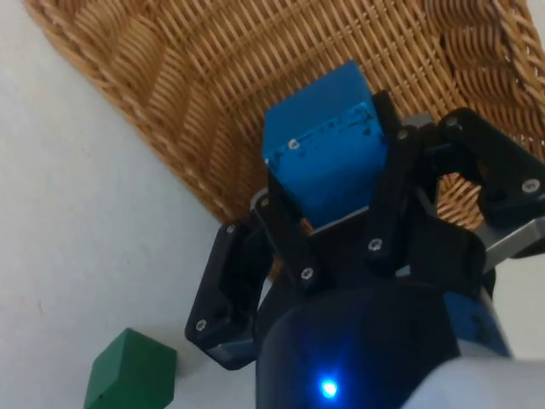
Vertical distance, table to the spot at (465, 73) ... 16 mm
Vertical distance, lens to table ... 303 mm
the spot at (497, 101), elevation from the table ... 29 mm
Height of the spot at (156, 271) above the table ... 0 mm
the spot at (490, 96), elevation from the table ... 26 mm
